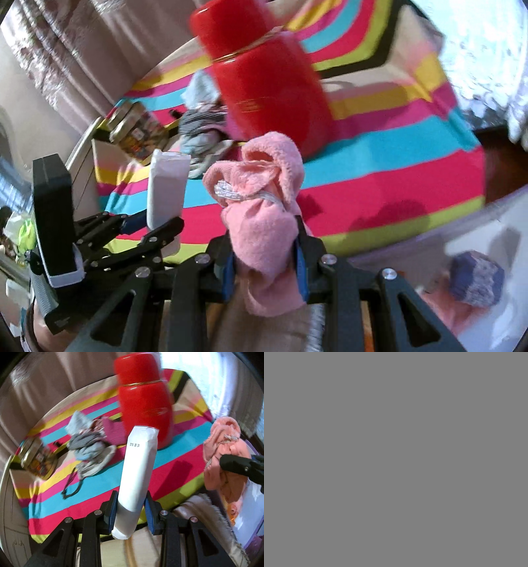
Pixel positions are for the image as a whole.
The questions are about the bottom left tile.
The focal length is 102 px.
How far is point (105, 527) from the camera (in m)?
0.07
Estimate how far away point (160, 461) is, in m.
0.23
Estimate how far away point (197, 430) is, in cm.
24.9
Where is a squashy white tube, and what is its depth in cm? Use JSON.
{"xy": [137, 474], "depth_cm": 9.9}
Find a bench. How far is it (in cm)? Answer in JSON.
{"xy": [92, 492], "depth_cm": 23.7}
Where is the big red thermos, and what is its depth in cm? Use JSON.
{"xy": [145, 406], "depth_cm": 17.3}
